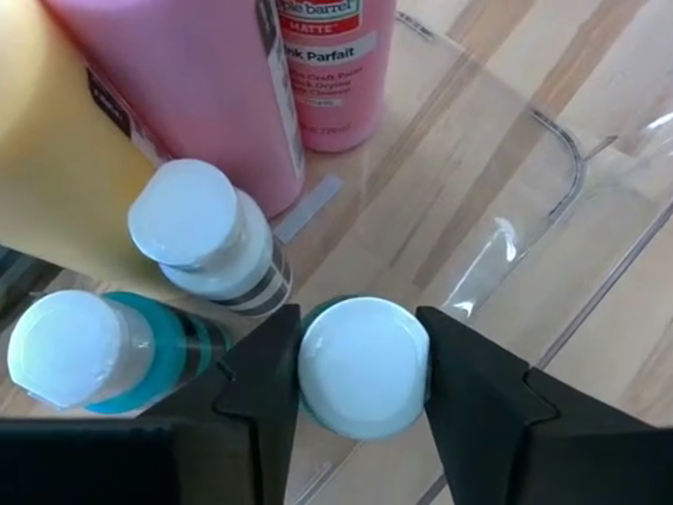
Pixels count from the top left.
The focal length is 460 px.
If the yellow-orange bottle near column 2, row 153 is struck on the side facing toward the tiny white-capped bottle near column 198, row 225, which way does it get knocked from the camera's view, left or right?
left
Pick the item nearer the photo's right edge: the tiny white-capped bottle near column 198, row 225 or the yellow-orange bottle near column 2, row 153?
the tiny white-capped bottle
